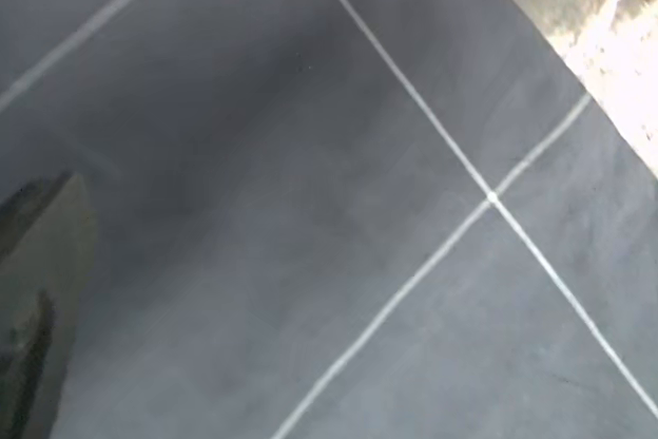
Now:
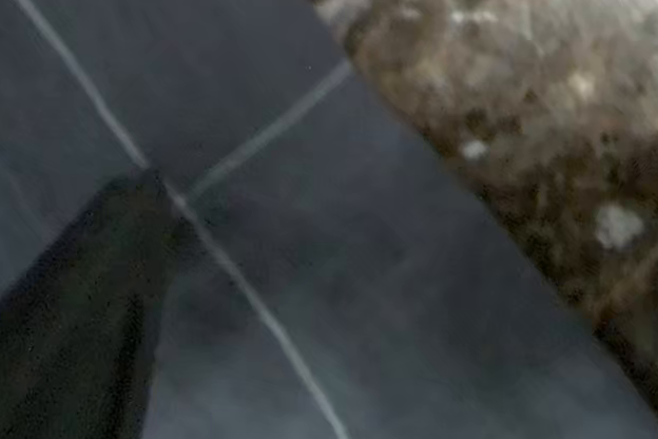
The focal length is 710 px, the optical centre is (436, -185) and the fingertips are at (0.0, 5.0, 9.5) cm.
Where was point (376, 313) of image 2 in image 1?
[610, 247]
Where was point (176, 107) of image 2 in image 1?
[500, 137]
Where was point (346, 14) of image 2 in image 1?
[575, 70]
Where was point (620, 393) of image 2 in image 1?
out of view
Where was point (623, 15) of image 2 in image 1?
out of view
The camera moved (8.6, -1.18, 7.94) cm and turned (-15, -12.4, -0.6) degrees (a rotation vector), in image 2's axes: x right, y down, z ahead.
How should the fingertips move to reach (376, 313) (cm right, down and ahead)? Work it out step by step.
Same point in image 1: (610, 247)
Lens distortion: small
Corrected for the turn = (610, 247) rotated by (15, 12.4, 0.6) degrees = (750, 46)
Disparity in x = 750 - 376 = 374 px
Pixels from centre = 750 - 436 = 314 px
Depth = (focal length * move right - pixels from centre * move ahead) / disparity = (710 * 8.6 - 314 * 7.94) / 374 = (6106 - 2493.16) / 374 = 3612.84 / 374 = 9.7 cm
Right of the camera: about -0.8 cm
Down from the camera: about 6.4 cm
From the fingertips = (right, down, depth) - fingertips = (-0.8, 6.4, 9.7) - (0.0, 5.0, 9.5) = (-0.8, 1.4, 0.2) cm
Between the fingers? maybe
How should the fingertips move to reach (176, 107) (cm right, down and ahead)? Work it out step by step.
Same point in image 1: (500, 137)
Lens distortion: small
Corrected for the turn = (500, 137) rotated by (15, 12.4, 0.6) degrees = (647, -58)
Disparity in x = 647 - 176 = 471 px
Pixels from centre = 647 - 436 = 211 px
Depth = (focal length * move right - pixels from centre * move ahead) / disparity = (710 * 8.6 - 211 * 7.94) / 471 = (6106 - 1675.34) / 471 = 4430.66 / 471 = 9.4 cm
Right of the camera: about -3.4 cm
Down from the camera: about 3.6 cm
From the fingertips = (right, down, depth) - fingertips = (-3.4, 3.6, 9.4) - (0.0, 5.0, 9.5) = (-3.4, -1.4, -0.1) cm
Between the fingers? maybe
